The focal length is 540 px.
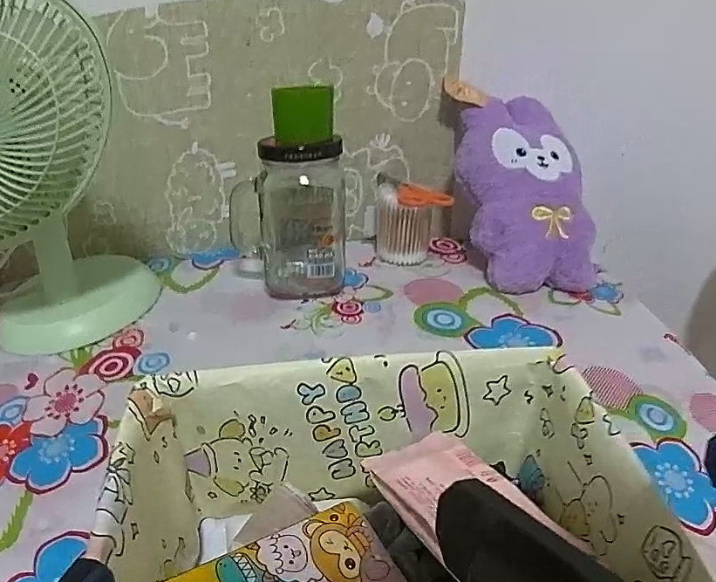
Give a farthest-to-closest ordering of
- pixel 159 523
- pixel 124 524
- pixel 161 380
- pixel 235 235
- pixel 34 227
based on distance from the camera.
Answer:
1. pixel 235 235
2. pixel 34 227
3. pixel 161 380
4. pixel 159 523
5. pixel 124 524

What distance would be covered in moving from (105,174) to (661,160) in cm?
68.9

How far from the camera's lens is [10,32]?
271 mm

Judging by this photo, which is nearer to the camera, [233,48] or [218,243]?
[233,48]

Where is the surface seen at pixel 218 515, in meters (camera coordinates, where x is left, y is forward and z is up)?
(0.070, 0.244, -0.110)

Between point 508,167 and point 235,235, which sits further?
point 235,235

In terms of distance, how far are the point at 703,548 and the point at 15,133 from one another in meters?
0.506

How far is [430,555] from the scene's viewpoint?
168mm

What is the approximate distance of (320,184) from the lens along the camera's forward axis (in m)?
0.446

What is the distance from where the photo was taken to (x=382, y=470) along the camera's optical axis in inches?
7.58

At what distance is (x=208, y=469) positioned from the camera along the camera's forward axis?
9.13 inches

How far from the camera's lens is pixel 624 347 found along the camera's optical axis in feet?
1.418

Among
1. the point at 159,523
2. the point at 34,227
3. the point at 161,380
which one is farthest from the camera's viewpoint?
the point at 34,227

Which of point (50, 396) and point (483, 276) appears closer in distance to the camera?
point (50, 396)

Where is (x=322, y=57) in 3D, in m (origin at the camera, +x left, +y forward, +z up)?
(0.035, 0.531, 0.251)

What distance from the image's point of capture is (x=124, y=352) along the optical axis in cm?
41.3

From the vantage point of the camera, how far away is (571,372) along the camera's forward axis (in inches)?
8.91

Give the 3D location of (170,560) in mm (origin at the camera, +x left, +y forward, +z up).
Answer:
(76, 187, -106)

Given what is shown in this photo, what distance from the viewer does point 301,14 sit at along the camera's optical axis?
0.506 meters

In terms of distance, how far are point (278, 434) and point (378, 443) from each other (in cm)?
4.7

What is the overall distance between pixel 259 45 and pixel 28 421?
1.367ft

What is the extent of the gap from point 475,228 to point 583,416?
1.128 ft

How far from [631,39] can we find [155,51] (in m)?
0.545
